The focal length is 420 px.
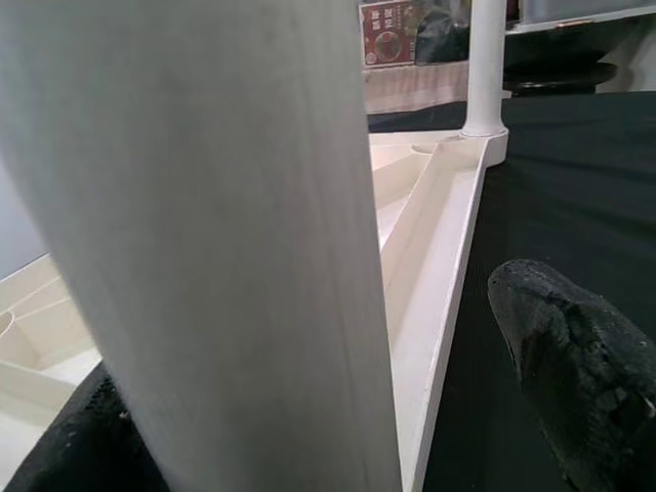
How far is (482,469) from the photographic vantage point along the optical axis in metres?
0.147

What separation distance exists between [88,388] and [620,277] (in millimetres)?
268

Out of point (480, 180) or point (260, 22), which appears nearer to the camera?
point (260, 22)

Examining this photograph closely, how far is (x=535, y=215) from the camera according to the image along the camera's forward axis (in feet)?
1.044

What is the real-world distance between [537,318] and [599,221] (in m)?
0.270

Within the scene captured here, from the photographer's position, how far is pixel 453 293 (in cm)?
19.7

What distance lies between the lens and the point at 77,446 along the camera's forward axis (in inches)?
2.32

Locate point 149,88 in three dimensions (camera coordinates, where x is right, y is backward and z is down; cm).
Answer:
(-1.9, -4.5, -1.7)

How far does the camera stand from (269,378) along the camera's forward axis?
0.194 ft

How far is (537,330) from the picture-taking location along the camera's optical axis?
0.252 ft

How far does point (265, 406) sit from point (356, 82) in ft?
0.160

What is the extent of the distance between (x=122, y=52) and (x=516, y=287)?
0.079 m

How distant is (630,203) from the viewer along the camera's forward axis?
12.25 inches

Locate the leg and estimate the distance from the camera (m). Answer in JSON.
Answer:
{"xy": [214, 236], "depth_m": 0.051}

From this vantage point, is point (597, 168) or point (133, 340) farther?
point (597, 168)

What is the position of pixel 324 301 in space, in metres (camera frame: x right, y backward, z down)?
(0.000, -0.060, 0.008)

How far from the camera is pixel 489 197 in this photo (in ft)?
1.180

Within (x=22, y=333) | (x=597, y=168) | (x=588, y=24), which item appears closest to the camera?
(x=22, y=333)
